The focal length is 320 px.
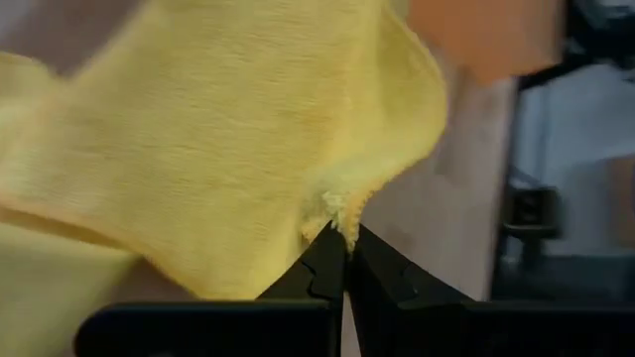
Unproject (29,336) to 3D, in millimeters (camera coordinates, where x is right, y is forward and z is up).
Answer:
(-128, 140, -68)

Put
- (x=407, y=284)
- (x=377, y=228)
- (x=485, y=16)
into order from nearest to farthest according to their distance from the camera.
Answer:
(x=407, y=284), (x=377, y=228), (x=485, y=16)

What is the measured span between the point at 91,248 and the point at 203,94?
10.7 cm

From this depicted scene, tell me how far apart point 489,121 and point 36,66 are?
387 millimetres

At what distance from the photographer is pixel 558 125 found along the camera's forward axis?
2.255m

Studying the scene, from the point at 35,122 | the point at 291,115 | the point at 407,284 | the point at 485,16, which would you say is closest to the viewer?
the point at 407,284

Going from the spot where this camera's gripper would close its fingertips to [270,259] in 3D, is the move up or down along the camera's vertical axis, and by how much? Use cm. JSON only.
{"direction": "down", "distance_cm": 3.0}

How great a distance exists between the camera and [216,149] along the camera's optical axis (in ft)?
0.656

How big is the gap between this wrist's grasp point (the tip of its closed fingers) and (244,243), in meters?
0.106

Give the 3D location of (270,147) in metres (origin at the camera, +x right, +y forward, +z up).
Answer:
(-0.033, 0.217, 0.023)

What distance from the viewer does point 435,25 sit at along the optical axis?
32.7 cm

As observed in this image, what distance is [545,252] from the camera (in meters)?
0.328

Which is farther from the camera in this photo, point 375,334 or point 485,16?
point 485,16

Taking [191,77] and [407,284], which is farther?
[191,77]

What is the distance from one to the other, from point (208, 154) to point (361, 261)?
0.480 ft

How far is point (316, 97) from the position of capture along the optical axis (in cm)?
23.4

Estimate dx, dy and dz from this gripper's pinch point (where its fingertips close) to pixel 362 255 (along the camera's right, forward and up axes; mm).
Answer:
(0, -31, 1)

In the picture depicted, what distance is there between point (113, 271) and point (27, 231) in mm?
41

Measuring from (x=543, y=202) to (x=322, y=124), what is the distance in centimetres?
23.4

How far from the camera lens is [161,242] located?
0.575 feet

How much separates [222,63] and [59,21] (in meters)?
0.089

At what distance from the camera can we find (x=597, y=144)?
96.88 inches

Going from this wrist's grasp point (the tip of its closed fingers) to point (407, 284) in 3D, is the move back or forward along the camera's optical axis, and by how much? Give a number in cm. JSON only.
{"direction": "back", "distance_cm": 4.6}

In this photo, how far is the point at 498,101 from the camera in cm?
37.2

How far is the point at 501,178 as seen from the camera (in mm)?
345

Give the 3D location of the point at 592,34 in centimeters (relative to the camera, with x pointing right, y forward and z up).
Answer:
(47.5, 55.3, 25.6)

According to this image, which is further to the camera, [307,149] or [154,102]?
[307,149]
